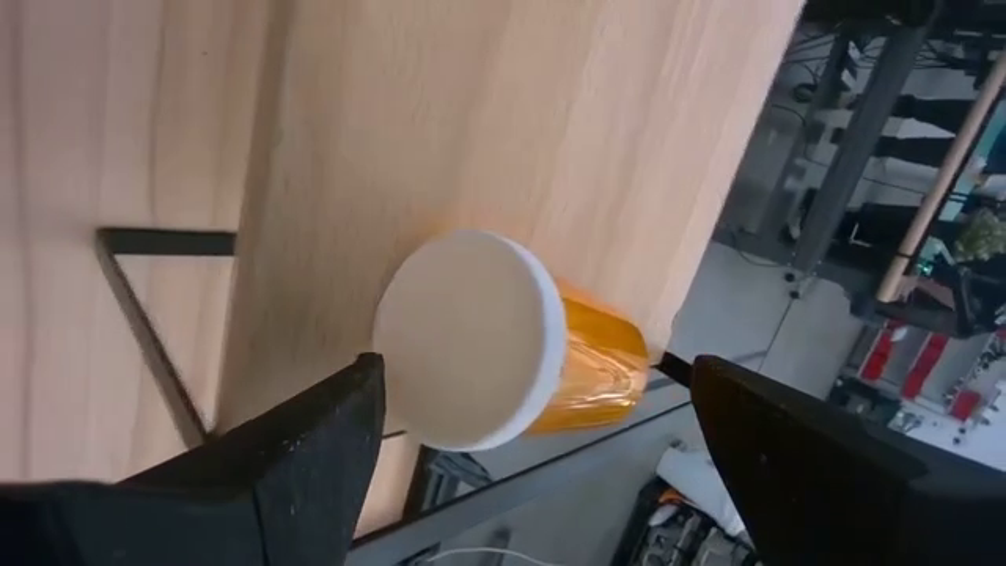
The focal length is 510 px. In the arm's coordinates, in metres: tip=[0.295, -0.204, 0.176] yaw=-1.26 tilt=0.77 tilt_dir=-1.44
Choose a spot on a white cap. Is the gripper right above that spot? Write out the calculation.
White cap: at (502, 360)
Spot straight below the gripper: (238, 185)
Gap right in the picture ≈ -0.010 m, after correcting for the viewing angle (in raw pixels, the point is right of the landing spot)
Gap up in the picture ≈ 0.006 m, after correcting for the viewing angle (in raw pixels, the point is below the landing spot)
Picture right, in the arm's axes = (cos(yaw), sin(yaw)) = (cos(-1.26), sin(-1.26)) = (0.306, -0.952)
Picture up, in the arm's axes = (-sin(yaw), cos(yaw)) = (0.952, 0.306)
Move = gap right × picture right + gap up × picture up = -0.010 × (0.306, -0.952) + 0.006 × (0.952, 0.306) = (0.003, 0.011) m
New position = tip + move = (0.295, -0.204) + (0.003, 0.011) = (0.298, -0.193) m
Length of the move = √(0.003² + 0.011²) = 0.011 m
Lined up (within 0.02 m)? 0.011 < 0.02, so yes
